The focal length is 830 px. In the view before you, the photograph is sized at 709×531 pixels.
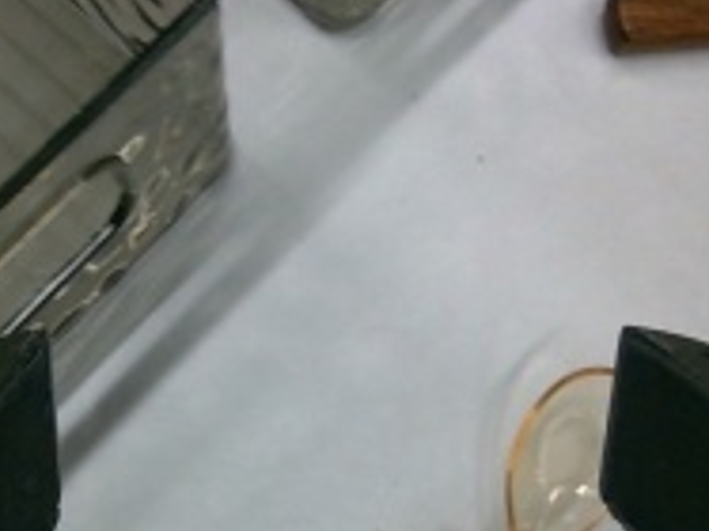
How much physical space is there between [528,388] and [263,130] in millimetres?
91

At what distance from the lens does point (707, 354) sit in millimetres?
92

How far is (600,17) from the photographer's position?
0.745 ft

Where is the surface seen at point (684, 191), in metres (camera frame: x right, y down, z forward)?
(0.081, -0.018, 0.216)

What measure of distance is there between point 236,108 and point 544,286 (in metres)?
0.089

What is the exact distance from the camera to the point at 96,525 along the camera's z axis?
18.1 centimetres

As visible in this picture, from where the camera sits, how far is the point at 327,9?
21.0 centimetres

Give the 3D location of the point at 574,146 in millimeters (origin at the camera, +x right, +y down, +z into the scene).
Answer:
(55, -30, 217)

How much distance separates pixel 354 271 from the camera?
0.667ft

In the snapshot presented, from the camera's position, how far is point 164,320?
0.196 meters

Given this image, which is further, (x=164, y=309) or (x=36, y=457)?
(x=164, y=309)

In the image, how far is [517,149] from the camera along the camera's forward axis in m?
0.215

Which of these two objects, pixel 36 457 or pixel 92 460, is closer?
pixel 36 457

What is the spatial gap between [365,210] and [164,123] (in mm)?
68

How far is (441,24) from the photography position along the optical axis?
0.732 ft

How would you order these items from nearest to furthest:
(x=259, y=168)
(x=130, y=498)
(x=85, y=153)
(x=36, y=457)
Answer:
(x=36, y=457)
(x=85, y=153)
(x=130, y=498)
(x=259, y=168)

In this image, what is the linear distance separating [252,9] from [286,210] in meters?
0.056
